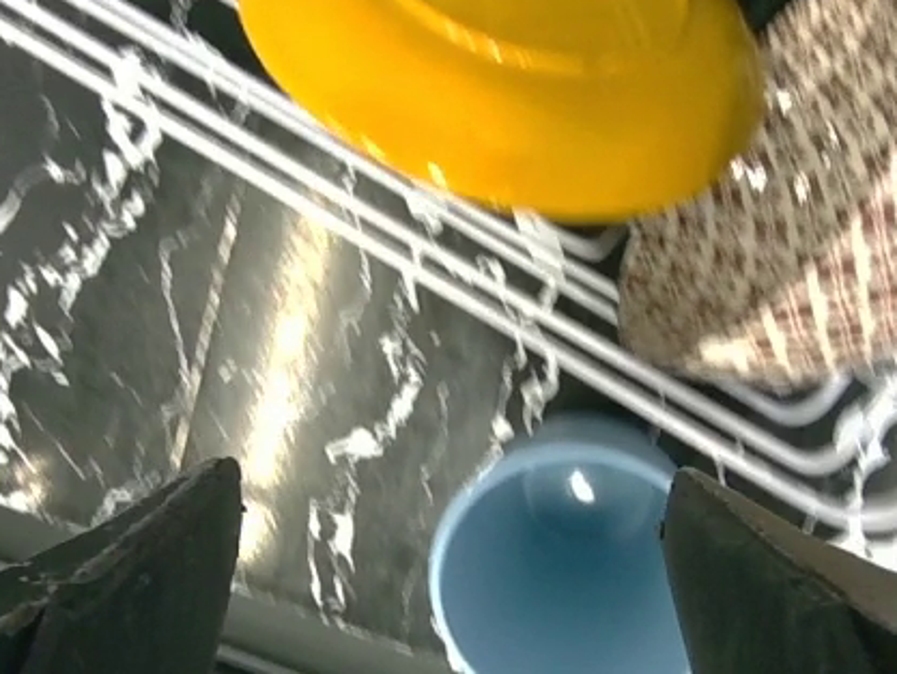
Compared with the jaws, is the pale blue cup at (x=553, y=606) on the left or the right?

Right.

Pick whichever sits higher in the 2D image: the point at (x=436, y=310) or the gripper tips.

The point at (x=436, y=310).

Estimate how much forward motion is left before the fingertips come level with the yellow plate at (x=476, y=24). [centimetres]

11.7 centimetres.

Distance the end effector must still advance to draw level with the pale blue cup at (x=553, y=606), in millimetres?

39 millimetres.

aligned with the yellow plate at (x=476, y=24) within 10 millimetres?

No.

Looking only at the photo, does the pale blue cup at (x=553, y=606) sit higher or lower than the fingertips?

Lower.

